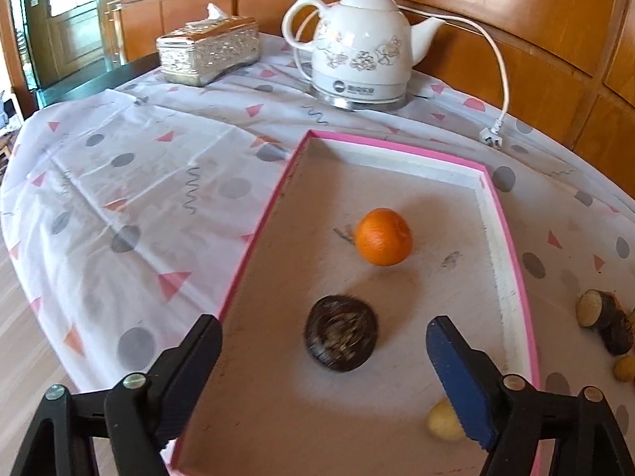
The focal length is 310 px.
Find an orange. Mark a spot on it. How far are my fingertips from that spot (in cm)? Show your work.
Where the fingertips would meet: pixel (322, 314), depth ≈ 13.1 cm
Orange: pixel (382, 236), depth ≈ 19.9 cm
Forward = object depth − fingertip depth = 19.9 − 13.1 = 6.8 cm
Right of the fingertips ≈ 3.9 cm
Down from the fingertips ≈ -3.3 cm
Straight-line distance = √(forward² + right² + down²) = √(6.8² + 3.9² + (-3.3)²) = 8.5 cm
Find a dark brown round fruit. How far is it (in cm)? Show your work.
Position in the image: (340, 333)
Edges: (306, 321), (375, 344)
Size in pixels = √((375 − 306)² + (344 − 321)²) = 73 px
Real size ≈ 4.0 cm
Depth = focal length × real size ÷ size in pixels = 310 × 4.0 ÷ 73 = 17.0 cm
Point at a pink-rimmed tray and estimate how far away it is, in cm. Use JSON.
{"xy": [282, 432], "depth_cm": 14.0}
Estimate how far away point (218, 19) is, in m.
0.443
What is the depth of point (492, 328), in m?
0.189
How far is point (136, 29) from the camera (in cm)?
82.8
